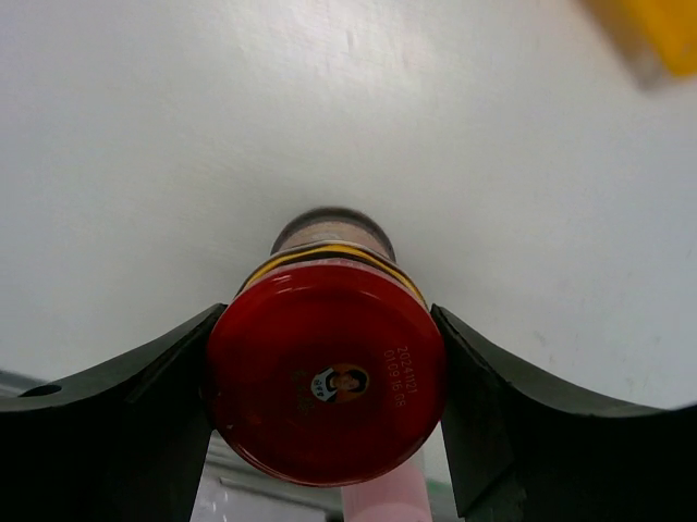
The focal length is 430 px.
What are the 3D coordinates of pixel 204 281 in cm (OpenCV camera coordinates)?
(-9.5, 0.9, 27.9)

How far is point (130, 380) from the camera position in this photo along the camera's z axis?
8.1cm

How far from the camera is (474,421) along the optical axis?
0.10m

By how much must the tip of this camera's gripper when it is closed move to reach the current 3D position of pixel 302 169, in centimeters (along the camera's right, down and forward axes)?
(-2.2, -7.6, 11.0)

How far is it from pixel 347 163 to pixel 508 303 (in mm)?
144

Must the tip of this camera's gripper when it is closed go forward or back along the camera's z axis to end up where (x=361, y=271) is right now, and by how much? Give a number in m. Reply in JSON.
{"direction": "back", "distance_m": 0.042}

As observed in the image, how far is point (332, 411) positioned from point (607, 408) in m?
0.07

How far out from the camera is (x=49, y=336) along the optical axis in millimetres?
289

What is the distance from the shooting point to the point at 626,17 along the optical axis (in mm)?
237

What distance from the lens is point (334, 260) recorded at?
0.11 m

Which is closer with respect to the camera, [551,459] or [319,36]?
[551,459]

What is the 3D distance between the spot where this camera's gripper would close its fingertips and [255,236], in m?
0.14

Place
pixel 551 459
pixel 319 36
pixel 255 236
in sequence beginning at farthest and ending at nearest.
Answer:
1. pixel 255 236
2. pixel 319 36
3. pixel 551 459

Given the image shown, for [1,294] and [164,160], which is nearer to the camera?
[164,160]

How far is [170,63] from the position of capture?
23.8 cm

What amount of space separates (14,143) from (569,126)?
33.1 centimetres

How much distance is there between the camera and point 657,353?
306mm

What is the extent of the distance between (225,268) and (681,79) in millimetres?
299

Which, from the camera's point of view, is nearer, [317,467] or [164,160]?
[317,467]

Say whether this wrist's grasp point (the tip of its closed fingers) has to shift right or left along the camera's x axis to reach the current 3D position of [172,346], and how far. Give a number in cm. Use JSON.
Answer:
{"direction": "left", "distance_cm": 3.6}

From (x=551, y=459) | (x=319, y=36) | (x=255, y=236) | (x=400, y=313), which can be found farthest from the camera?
(x=255, y=236)

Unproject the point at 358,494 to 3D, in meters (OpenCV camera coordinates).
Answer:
(0.005, 0.122, 0.228)

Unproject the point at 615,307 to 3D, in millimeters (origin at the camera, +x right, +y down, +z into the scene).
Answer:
(186, 28, 294)

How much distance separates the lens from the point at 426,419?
0.367 ft

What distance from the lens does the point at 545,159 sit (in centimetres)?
26.2

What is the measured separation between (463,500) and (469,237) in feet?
0.63

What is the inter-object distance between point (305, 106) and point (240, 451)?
0.648 feet
